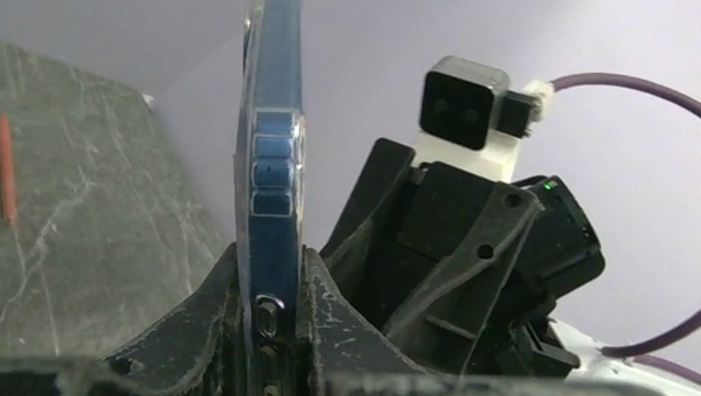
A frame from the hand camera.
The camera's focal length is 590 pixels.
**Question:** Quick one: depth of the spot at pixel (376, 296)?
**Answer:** ~30.8 cm

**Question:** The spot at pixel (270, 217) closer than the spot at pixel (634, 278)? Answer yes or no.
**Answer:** Yes

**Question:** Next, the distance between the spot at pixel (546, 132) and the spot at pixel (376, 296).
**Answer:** ~61.3 cm

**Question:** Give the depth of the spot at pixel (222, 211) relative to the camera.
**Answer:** ~94.7 cm

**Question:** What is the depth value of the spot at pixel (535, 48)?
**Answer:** ~85.3 cm

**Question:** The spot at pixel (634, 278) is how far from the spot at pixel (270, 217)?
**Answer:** ~82.4 cm

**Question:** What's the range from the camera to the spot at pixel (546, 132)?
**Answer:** ~84.5 cm

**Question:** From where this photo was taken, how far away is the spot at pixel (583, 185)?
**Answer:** ~83.3 cm

